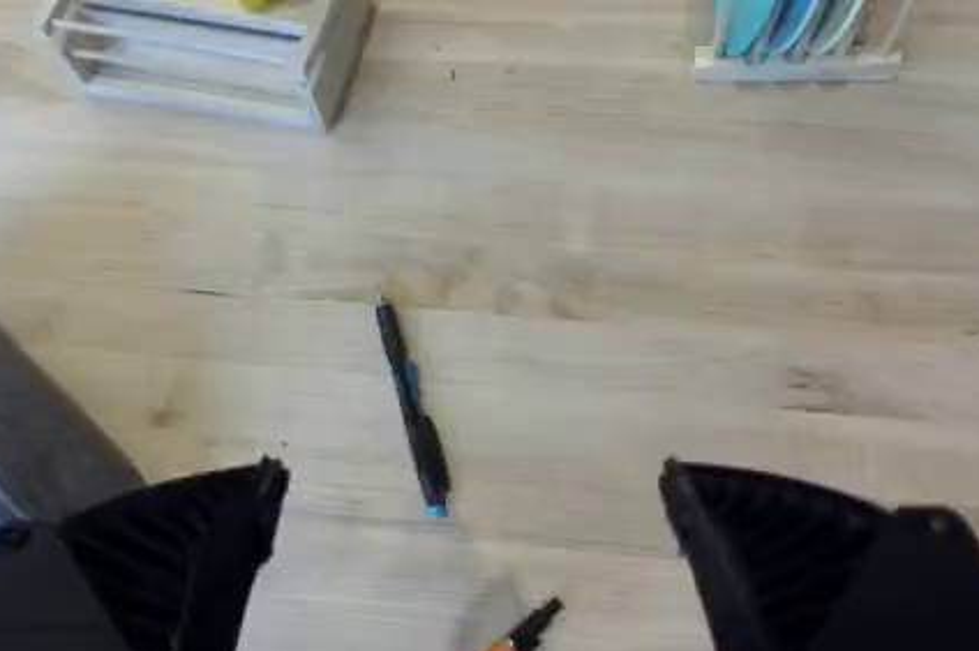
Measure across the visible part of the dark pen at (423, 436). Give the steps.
True size ≈ 13.8 cm
Edge pixels: (387, 299), (444, 516)
Apparent size = √((444 - 387)² + (516 - 299)²) = 224 px
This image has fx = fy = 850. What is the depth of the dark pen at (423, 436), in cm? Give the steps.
Depth = focal length × true size / apparent size = 850 × 13.8 / 224 = 52.4 cm
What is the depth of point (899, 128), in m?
0.536
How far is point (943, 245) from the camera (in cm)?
50.8
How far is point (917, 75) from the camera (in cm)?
54.7
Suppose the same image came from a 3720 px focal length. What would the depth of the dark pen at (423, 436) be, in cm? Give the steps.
Depth = focal length × true size / apparent size = 3720 × 13.8 / 224 = 229.2 cm
